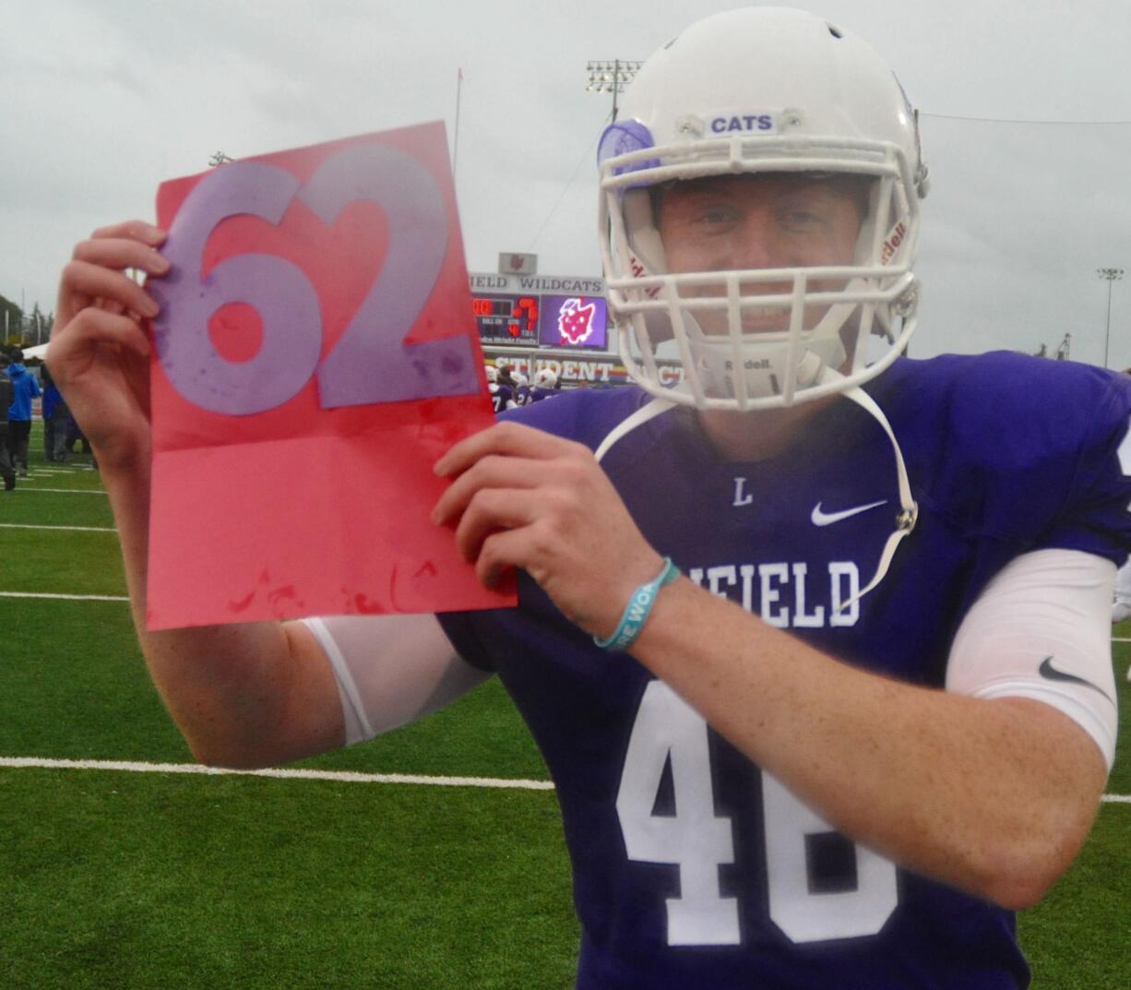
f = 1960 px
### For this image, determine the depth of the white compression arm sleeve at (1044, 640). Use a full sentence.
The white compression arm sleeve at (1044, 640) sits 120.6 cm from the camera.

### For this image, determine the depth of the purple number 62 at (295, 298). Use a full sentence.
The purple number 62 at (295, 298) sits 125.1 cm from the camera.

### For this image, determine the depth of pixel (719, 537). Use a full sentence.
Pixel (719, 537) sits 135.0 cm from the camera.

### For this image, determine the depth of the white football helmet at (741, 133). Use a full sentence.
The white football helmet at (741, 133) sits 136.2 cm from the camera.

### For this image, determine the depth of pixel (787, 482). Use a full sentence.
Pixel (787, 482) sits 135.4 cm from the camera.

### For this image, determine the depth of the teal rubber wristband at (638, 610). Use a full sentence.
The teal rubber wristband at (638, 610) sits 112.9 cm from the camera.

